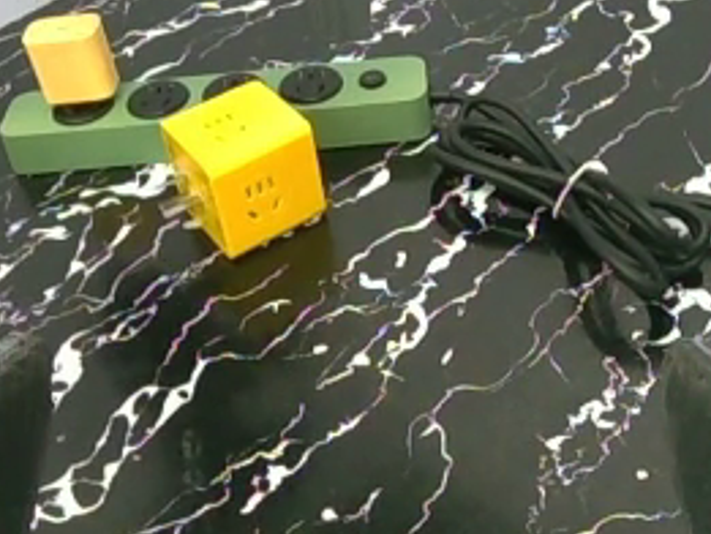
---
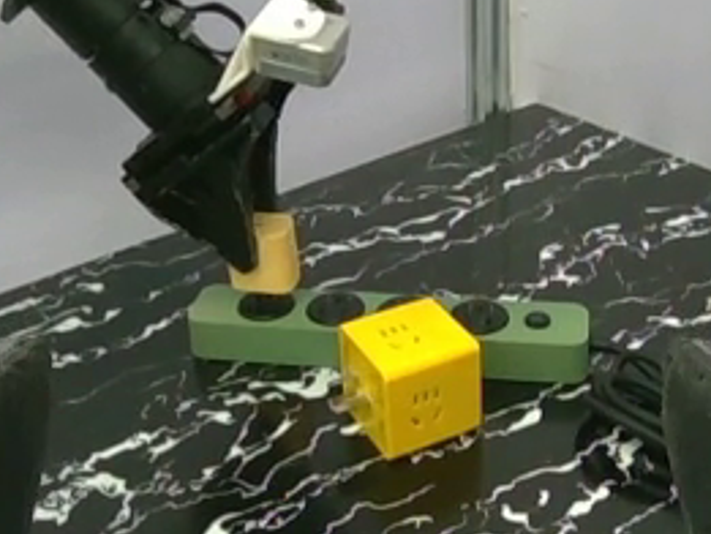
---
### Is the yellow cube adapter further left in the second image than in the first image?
no

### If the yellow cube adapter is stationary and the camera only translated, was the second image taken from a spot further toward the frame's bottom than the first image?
no

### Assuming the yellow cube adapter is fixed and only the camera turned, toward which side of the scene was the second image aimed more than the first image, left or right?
left

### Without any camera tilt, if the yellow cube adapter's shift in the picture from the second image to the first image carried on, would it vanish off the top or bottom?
top

